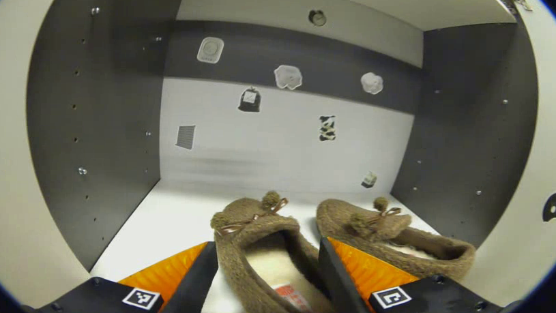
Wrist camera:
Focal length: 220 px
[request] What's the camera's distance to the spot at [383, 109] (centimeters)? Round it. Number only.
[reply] 39
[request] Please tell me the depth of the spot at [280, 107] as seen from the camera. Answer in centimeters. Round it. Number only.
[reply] 37
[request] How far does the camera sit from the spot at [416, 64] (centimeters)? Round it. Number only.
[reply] 36
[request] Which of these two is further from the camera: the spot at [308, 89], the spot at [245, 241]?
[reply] spot at [308, 89]
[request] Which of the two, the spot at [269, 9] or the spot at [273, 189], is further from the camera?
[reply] spot at [273, 189]
